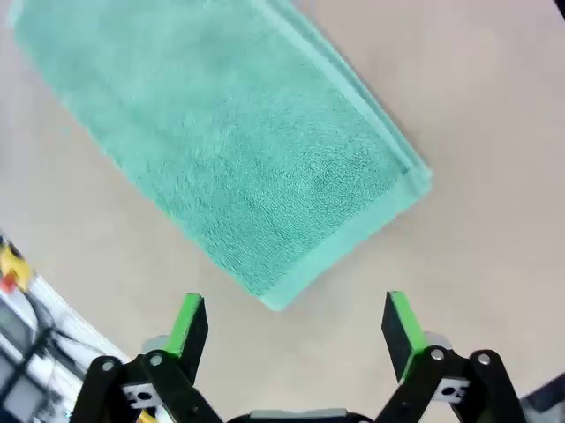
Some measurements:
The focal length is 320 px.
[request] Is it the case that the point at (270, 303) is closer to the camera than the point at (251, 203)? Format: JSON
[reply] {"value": false}
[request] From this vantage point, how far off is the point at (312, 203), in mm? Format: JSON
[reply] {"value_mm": 233}
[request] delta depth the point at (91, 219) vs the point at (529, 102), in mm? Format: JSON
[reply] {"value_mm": 108}
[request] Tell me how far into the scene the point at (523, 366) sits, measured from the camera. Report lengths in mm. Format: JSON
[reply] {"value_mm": 289}
